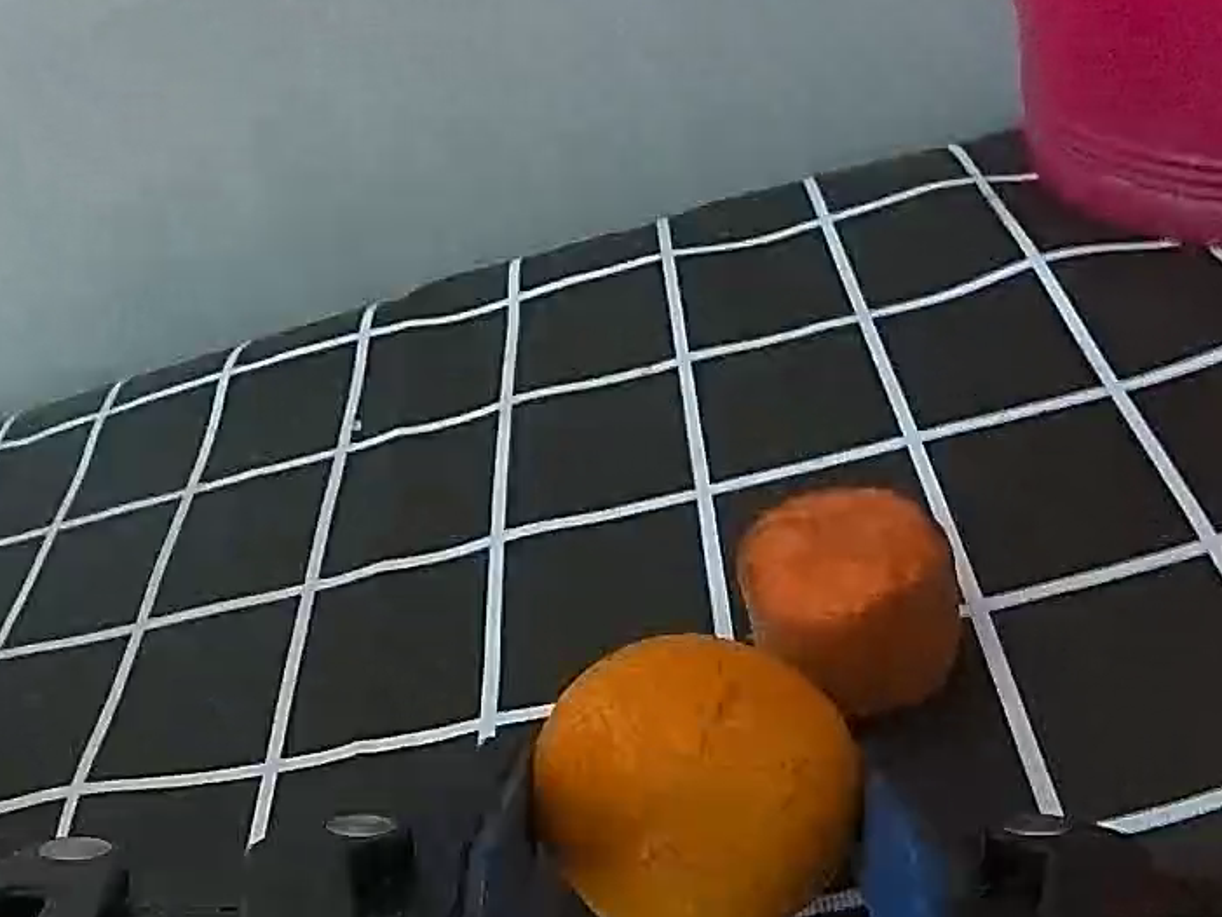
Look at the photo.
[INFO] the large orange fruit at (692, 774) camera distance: 0.131m.
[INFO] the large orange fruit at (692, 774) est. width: 0.034m.
